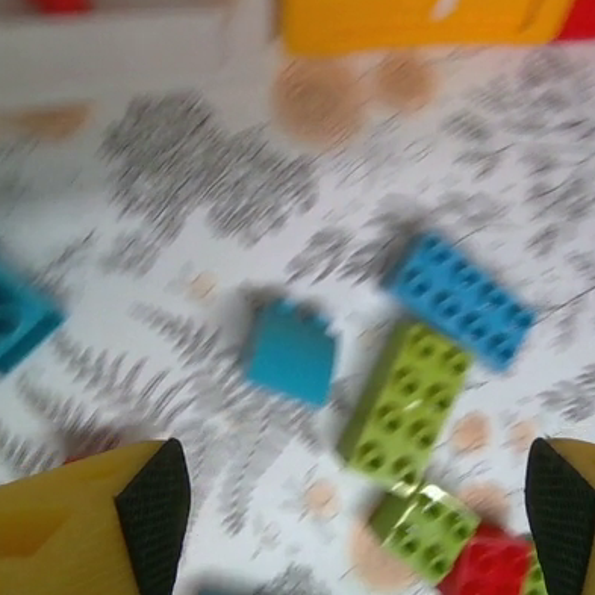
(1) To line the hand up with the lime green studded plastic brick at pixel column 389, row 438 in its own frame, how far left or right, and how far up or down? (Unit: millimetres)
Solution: 14 millimetres to the right; 99 millimetres down
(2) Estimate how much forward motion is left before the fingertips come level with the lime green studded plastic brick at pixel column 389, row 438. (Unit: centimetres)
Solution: around 11.0 centimetres
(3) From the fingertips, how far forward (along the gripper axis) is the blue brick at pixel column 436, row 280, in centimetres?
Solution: around 14.5 centimetres
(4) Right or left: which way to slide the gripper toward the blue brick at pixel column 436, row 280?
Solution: right
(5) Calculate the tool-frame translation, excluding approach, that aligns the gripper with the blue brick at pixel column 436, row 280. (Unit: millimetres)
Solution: 34 millimetres to the right; 46 millimetres down
